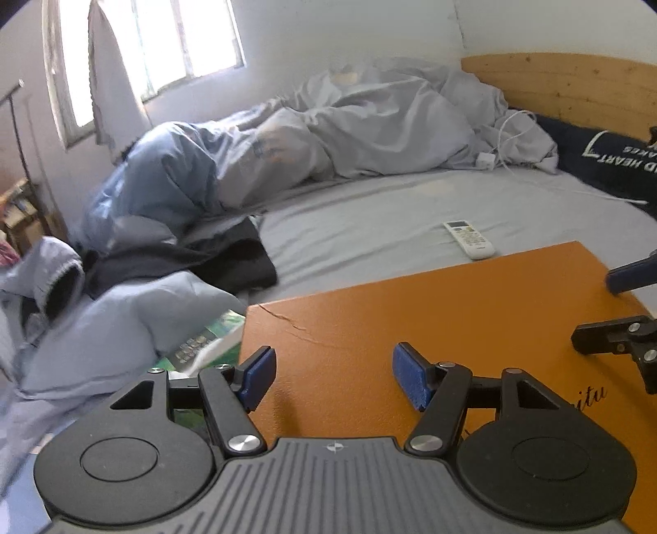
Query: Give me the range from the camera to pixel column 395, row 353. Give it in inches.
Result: The depth is 5.6 inches.
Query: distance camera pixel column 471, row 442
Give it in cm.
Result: I'd say 5.8 centimetres.
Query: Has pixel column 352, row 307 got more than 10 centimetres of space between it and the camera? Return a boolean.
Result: true
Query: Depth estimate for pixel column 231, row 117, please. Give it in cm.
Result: Its depth is about 95.9 centimetres.
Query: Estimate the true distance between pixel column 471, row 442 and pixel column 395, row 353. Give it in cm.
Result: I get 8.4 centimetres.
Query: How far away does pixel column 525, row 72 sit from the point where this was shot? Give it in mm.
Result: Somewhere near 836 millimetres.
